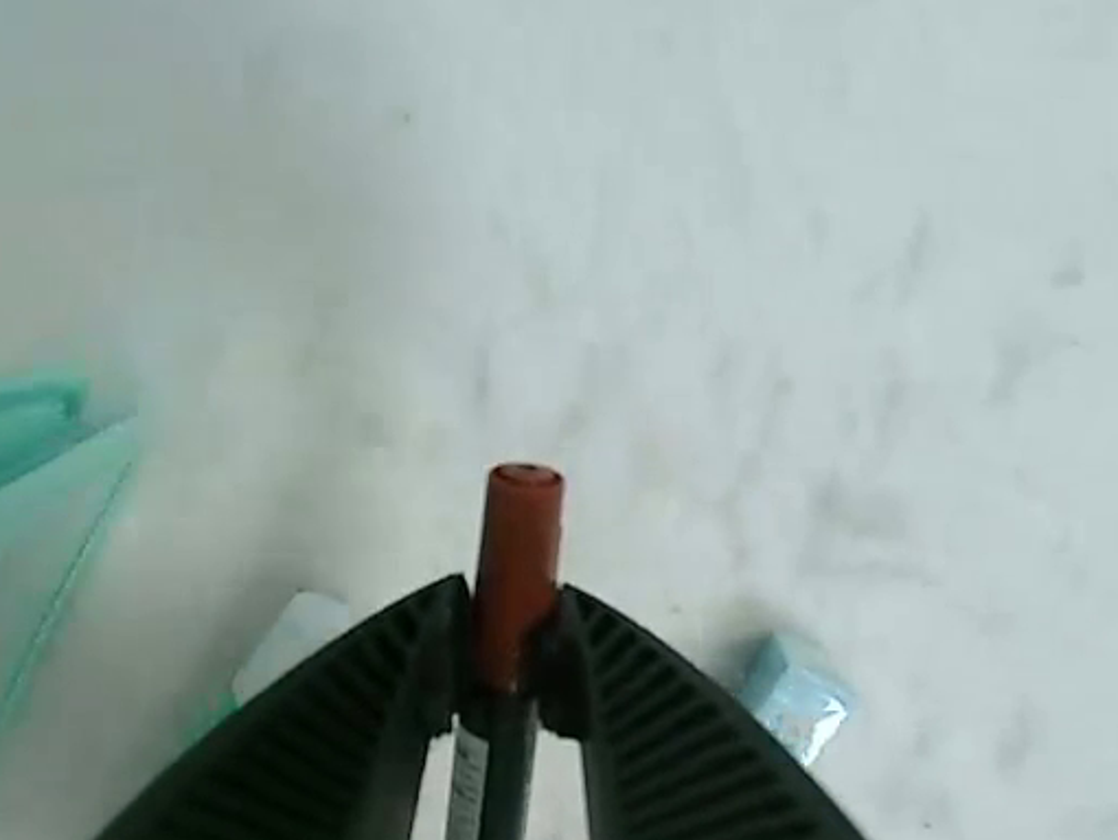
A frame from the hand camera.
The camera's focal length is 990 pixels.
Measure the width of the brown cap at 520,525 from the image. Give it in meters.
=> About 0.010m
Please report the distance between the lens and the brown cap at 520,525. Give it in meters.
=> About 0.127m
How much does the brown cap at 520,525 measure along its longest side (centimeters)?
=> About 3.0cm
